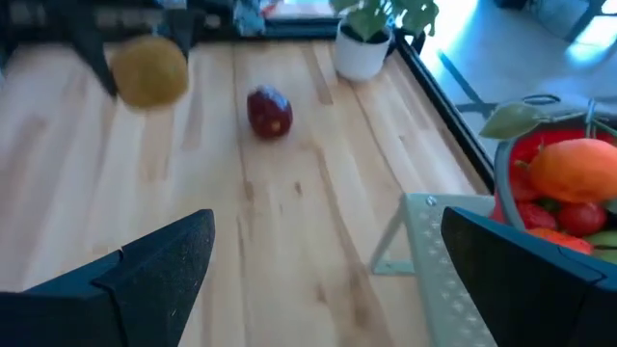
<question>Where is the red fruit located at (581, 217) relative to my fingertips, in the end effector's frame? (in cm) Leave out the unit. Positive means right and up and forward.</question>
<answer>[15.7, -3.6, 7.1]</answer>
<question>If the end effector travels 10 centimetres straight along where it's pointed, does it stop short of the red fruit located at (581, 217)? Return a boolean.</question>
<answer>False</answer>
